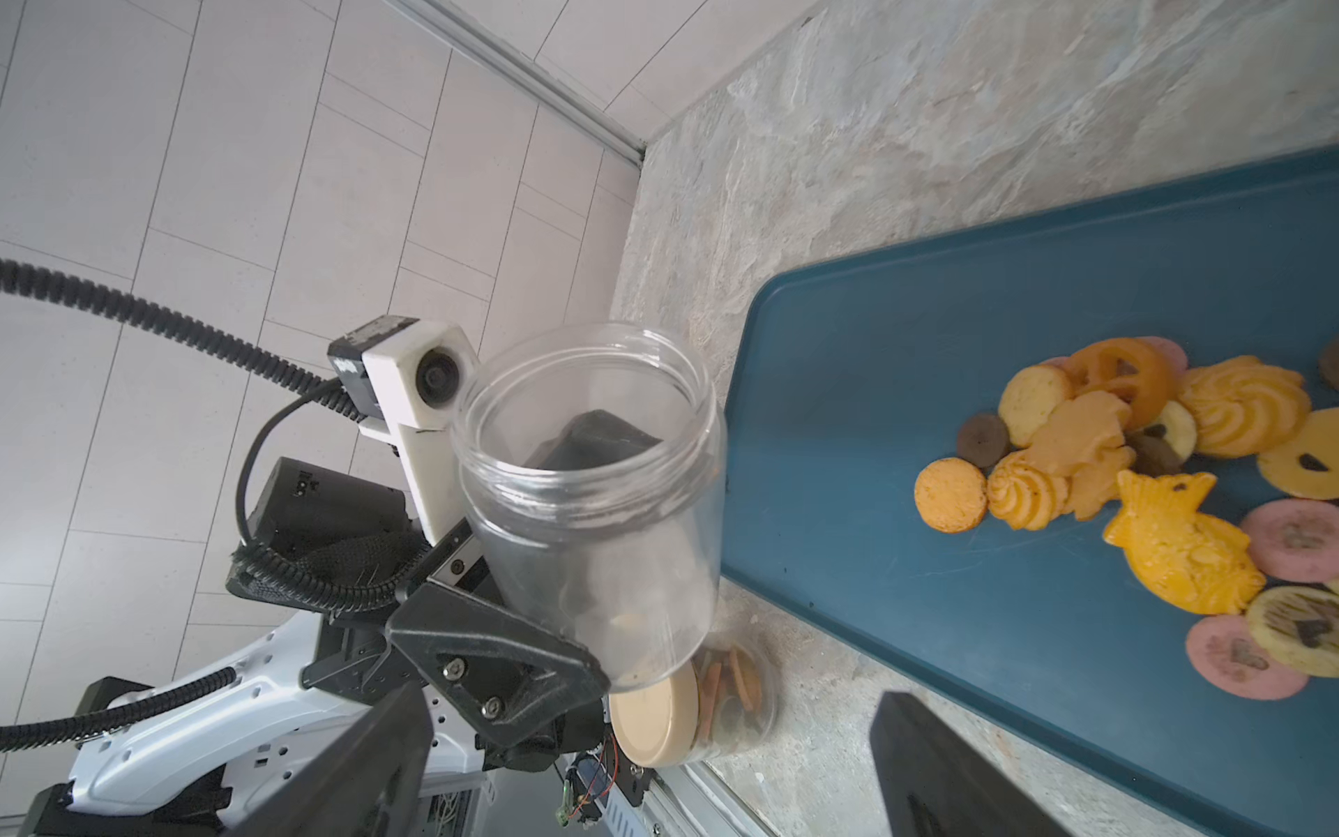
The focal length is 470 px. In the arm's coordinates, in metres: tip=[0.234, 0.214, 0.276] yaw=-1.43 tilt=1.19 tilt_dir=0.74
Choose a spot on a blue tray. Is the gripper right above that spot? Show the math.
Blue tray: pixel (886, 344)
Where the gripper would land: (1077, 691)
Error right in the image ≈ -0.050 m
Error up in the image ≈ 0.216 m
Image right, in the arm's axes = (cos(yaw), sin(yaw)) = (cos(-1.43), sin(-1.43)) = (0.140, -0.990)
Image up, in the arm's axes = (-sin(yaw), cos(yaw)) = (0.990, 0.140)
Move = error right · image right + error up · image up = -0.050 · (0.140, -0.990) + 0.216 · (0.990, 0.140) = (0.207, 0.080) m
Target = tip + move = (0.234, 0.214) + (0.207, 0.080) = (0.441, 0.294) m
Distance to move = √(0.207² + 0.080²) = 0.222 m
Lined up (within 0.02 m)? 0.222 ≥ 0.02, so no
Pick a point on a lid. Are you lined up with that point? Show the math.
Lid: pixel (653, 716)
Where the gripper would land: (1077, 691)
Error right in the image ≈ -0.213 m
Error up in the image ≈ -0.021 m
Image right, in the arm's axes = (cos(yaw), sin(yaw)) = (cos(-1.43), sin(-1.43)) = (0.140, -0.990)
Image up, in the arm's axes = (-sin(yaw), cos(yaw)) = (0.990, 0.140)
Move = error right · image right + error up · image up = -0.213 · (0.140, -0.990) + (-0.021) · (0.990, 0.140) = (-0.051, 0.208) m
Target = tip + move = (0.234, 0.214) + (-0.051, 0.208) = (0.183, 0.422) m
Distance to move = √((-0.051)² + 0.208²) = 0.214 m
Lined up (within 0.02 m)? 0.214 ≥ 0.02, so no
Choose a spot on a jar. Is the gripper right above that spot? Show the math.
Jar: pixel (704, 713)
Where the gripper would land: (1077, 691)
Error right in the image ≈ -0.195 m
Error up in the image ≈ -0.020 m
Image right, in the arm's axes = (cos(yaw), sin(yaw)) = (cos(-1.43), sin(-1.43)) = (0.140, -0.990)
Image up, in the arm's axes = (-sin(yaw), cos(yaw)) = (0.990, 0.140)
Move = error right · image right + error up · image up = -0.195 · (0.140, -0.990) + (-0.020) · (0.990, 0.140) = (-0.047, 0.190) m
Target = tip + move = (0.234, 0.214) + (-0.047, 0.190) = (0.187, 0.404) m
Distance to move = √((-0.047)² + 0.190²) = 0.196 m
Lined up (within 0.02 m)? 0.196 ≥ 0.02, so no
